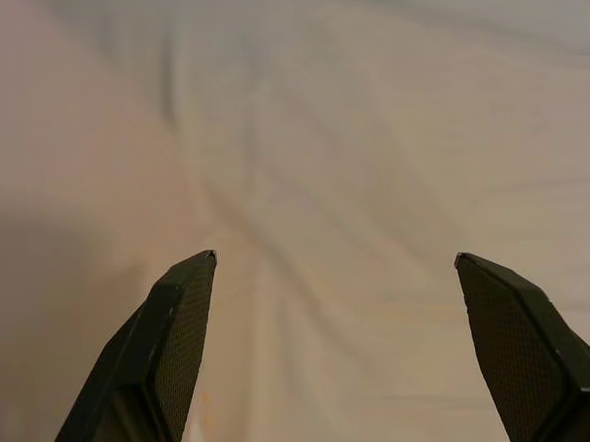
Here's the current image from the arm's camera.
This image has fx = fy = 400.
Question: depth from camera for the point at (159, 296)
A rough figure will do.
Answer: 3 inches

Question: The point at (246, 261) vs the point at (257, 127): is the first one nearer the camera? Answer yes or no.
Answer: yes

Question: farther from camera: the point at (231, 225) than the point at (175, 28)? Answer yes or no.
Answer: no

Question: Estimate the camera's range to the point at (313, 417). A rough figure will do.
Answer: 12 inches

